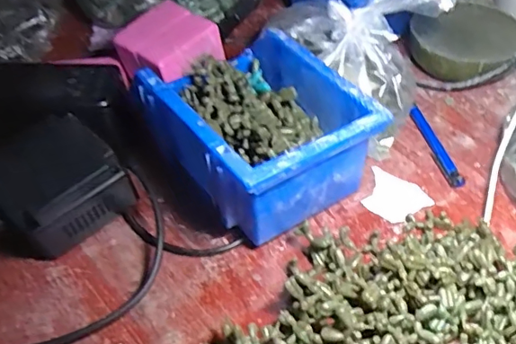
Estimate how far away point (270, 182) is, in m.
0.349
